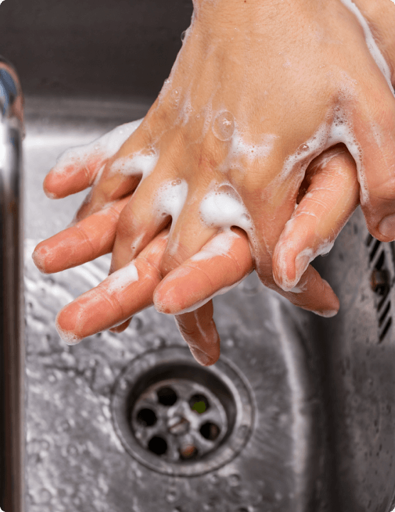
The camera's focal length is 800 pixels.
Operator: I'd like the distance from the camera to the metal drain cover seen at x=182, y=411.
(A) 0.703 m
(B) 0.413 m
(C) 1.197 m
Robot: B
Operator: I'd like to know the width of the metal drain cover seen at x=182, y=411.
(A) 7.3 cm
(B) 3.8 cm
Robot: A
